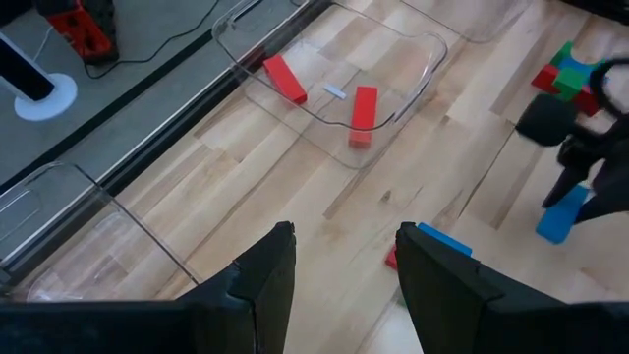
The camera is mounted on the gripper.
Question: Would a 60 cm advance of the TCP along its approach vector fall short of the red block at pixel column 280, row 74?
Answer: no

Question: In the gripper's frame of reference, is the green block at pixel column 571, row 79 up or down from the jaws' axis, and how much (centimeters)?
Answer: Go 4.0 cm up.

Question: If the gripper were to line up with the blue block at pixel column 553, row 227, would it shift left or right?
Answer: My answer: right.

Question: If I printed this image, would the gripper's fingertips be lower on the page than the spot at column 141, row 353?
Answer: No.

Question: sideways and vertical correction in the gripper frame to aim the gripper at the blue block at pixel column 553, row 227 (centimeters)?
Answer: Move 23.2 cm to the right and 10.1 cm down.

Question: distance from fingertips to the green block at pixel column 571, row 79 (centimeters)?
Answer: The gap is 44.4 cm.

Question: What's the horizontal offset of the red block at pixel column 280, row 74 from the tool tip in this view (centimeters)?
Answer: 6.5 cm to the left or so.

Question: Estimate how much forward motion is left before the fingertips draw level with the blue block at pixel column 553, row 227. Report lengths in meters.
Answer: I'd say 0.192 m.

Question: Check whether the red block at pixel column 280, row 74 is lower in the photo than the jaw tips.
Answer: No.

